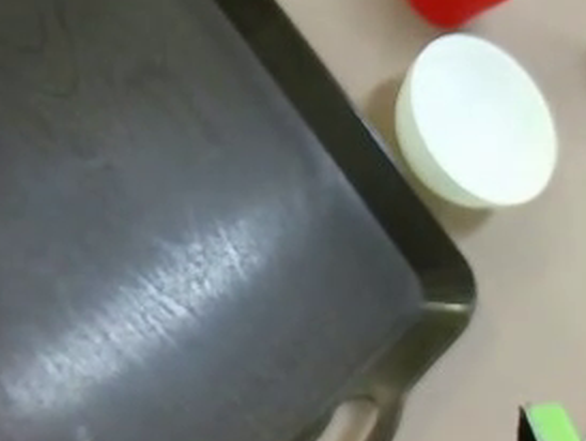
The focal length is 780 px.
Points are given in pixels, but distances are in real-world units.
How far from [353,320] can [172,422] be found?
12.2 cm

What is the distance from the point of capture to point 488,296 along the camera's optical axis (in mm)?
500

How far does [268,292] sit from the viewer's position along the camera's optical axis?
16.61 inches

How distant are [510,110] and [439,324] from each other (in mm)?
146

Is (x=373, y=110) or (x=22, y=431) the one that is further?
(x=373, y=110)

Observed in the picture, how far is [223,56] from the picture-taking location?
1.481 feet

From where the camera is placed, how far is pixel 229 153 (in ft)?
1.427

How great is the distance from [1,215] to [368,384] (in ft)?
0.715

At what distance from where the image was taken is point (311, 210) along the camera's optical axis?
0.449 metres

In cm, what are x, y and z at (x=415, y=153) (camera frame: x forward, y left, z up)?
(45.9, -7.4, 4.0)

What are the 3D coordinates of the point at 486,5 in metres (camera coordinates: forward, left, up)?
(0.517, -0.137, 0.148)

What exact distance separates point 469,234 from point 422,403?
0.122m

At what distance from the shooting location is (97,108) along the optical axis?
40.5 centimetres

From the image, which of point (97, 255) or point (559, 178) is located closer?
point (97, 255)

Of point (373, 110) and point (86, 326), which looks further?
point (373, 110)

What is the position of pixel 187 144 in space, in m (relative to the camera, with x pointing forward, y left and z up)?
(0.424, 0.058, 0.042)

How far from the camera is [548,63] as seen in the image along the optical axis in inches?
23.51

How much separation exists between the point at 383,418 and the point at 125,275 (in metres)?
0.153

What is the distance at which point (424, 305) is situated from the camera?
0.461m

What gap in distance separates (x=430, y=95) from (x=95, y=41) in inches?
7.90

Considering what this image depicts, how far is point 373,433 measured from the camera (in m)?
0.394
